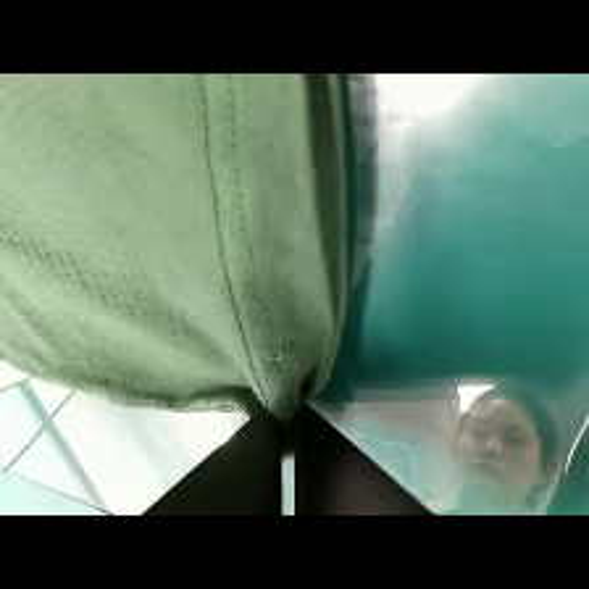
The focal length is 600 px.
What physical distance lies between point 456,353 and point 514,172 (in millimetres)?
52

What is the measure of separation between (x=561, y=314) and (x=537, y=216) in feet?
0.084

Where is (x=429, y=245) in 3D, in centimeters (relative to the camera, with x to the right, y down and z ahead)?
(4.2, -2.0, 14.5)

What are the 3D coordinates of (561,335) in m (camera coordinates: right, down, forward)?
(0.072, 0.002, 0.143)

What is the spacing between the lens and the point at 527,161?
0.404 feet

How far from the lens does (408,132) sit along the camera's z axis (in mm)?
131

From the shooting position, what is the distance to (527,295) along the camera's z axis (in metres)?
0.141

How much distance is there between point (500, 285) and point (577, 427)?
0.148 feet

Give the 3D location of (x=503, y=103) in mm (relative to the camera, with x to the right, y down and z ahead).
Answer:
(49, -44, 119)

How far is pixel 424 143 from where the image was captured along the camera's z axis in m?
0.130

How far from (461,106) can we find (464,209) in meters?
0.023

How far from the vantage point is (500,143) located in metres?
0.123

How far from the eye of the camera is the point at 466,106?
0.122 m

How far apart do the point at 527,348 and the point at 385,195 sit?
52mm

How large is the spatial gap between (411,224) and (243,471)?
0.231 ft

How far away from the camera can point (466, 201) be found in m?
0.134

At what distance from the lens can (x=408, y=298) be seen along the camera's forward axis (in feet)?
0.511

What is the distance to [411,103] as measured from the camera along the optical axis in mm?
127
